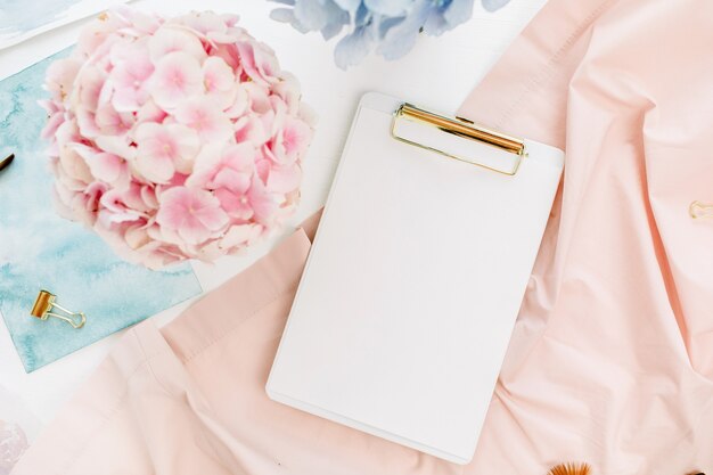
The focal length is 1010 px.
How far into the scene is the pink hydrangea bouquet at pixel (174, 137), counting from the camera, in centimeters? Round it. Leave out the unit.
57
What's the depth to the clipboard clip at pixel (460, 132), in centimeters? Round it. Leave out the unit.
75
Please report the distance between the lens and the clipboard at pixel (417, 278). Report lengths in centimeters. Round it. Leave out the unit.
77
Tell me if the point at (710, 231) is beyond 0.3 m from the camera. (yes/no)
Yes.
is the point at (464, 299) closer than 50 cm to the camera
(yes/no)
No.
